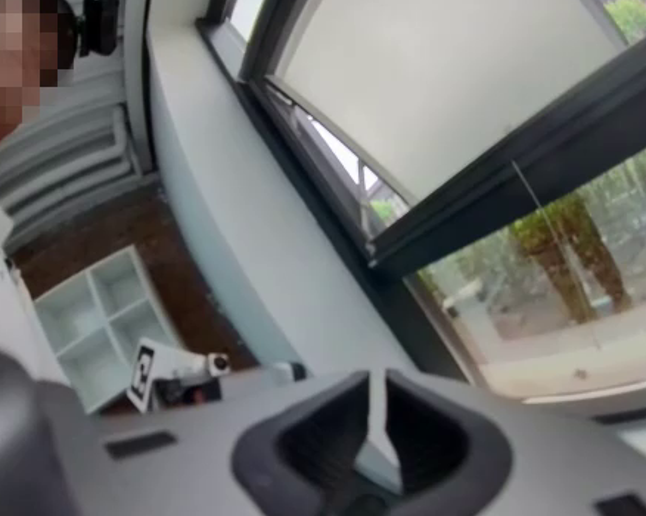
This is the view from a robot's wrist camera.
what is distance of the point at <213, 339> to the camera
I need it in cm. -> 142.0 cm
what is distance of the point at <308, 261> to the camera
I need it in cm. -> 58.3 cm
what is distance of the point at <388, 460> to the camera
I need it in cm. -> 43.2 cm
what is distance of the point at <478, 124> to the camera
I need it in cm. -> 46.8 cm
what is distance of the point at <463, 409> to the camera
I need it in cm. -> 5.9 cm
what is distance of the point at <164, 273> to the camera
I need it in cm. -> 146.3 cm
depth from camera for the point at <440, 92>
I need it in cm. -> 47.8 cm
